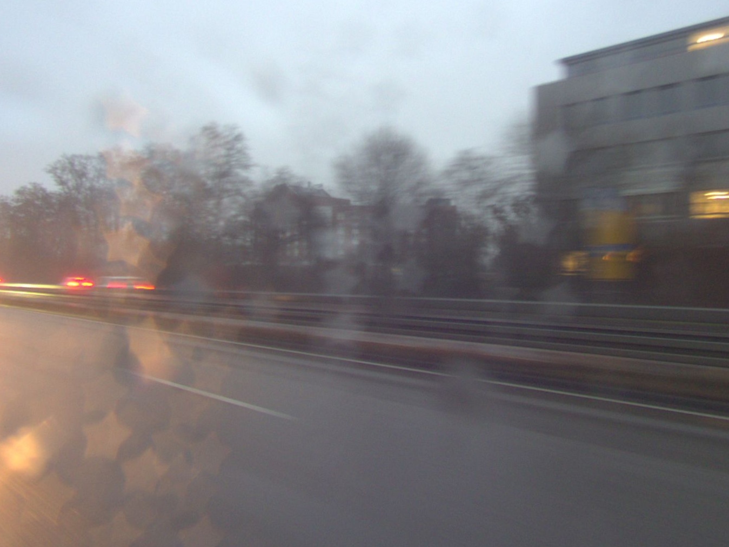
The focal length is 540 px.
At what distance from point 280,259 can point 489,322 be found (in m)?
32.8

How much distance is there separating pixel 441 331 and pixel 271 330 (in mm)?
6523

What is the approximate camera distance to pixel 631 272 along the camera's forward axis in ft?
75.6

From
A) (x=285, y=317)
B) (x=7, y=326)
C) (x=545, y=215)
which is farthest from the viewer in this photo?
(x=545, y=215)

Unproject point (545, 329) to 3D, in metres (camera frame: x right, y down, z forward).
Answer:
(3.15, 0.94, 9.34)

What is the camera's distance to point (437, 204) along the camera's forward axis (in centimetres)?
3489

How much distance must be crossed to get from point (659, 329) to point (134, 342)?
10.8m

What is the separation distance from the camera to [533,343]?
8.61m

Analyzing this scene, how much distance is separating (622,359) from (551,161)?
78.1ft

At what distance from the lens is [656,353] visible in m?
7.41

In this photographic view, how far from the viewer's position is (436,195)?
112ft

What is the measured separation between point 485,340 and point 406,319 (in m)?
1.96

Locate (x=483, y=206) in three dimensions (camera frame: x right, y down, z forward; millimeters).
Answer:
(7594, -4190, 34173)

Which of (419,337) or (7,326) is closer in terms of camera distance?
(419,337)

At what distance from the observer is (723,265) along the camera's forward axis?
22222mm

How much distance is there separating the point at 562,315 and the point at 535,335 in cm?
56

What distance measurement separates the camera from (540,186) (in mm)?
29565

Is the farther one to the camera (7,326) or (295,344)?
(7,326)

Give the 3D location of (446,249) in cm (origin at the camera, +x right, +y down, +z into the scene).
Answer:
(520, -147, 3398)

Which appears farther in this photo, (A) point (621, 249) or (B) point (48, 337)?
(A) point (621, 249)

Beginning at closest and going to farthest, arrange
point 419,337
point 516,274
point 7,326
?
point 419,337, point 7,326, point 516,274

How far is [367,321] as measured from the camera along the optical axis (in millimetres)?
11169

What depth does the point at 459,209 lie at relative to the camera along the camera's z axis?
3140 cm
